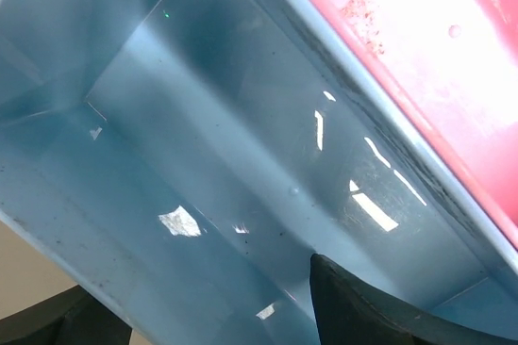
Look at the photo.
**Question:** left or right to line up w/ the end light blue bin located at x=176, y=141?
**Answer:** Confirmed: left.

